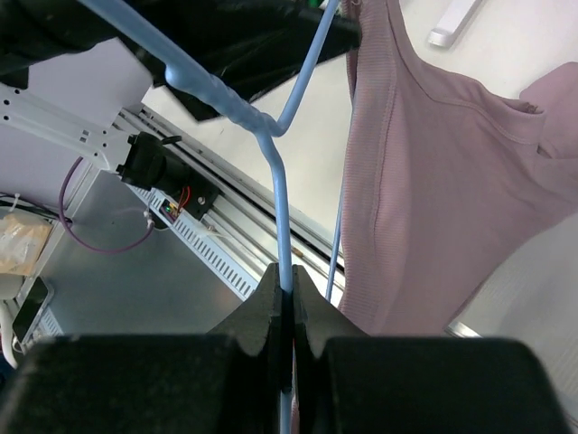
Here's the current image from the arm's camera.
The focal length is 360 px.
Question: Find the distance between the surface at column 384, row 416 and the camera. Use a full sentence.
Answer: The surface at column 384, row 416 appears at a camera distance of 0.03 m.

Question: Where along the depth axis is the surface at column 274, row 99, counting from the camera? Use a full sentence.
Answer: The distance between the lens and the surface at column 274, row 99 is 0.62 m.

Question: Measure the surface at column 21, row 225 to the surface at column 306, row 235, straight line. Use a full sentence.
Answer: Measured in 3D, the distance from the surface at column 21, row 225 to the surface at column 306, row 235 is 0.71 m.

